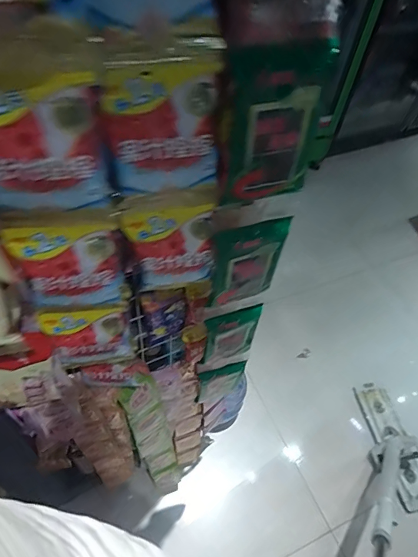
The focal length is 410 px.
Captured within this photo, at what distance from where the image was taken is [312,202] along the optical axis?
2.020m

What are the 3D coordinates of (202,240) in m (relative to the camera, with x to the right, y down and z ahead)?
(-0.007, -0.040, 0.433)

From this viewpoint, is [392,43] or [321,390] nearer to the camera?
[321,390]

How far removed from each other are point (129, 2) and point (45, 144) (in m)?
0.105

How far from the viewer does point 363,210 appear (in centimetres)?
207.3

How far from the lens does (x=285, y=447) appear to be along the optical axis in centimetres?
132.3

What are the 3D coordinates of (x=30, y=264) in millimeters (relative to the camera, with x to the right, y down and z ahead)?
(-162, -13, 370)

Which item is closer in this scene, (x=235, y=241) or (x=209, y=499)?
(x=235, y=241)

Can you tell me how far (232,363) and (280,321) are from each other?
0.927 metres

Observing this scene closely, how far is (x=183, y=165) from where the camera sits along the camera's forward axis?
1.165ft

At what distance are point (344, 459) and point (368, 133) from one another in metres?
1.753

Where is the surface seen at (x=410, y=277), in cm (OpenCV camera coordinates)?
(90.8, -0.4, 183.9)

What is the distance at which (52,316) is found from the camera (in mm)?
455

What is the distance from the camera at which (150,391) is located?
31.11 inches

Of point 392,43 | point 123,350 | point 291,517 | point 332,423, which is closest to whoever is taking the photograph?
point 123,350

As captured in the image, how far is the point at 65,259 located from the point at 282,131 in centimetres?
22.1

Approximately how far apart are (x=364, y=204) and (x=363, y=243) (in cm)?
27.2

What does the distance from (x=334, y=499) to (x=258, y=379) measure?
1.398ft

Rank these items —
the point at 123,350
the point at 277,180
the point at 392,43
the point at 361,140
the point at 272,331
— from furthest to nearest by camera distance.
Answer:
the point at 361,140
the point at 392,43
the point at 272,331
the point at 123,350
the point at 277,180

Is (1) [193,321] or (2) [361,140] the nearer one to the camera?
(1) [193,321]

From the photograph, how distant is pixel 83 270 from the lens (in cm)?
38.7

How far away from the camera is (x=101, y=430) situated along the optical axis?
2.721ft

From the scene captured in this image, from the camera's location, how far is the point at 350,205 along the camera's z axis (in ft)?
6.807
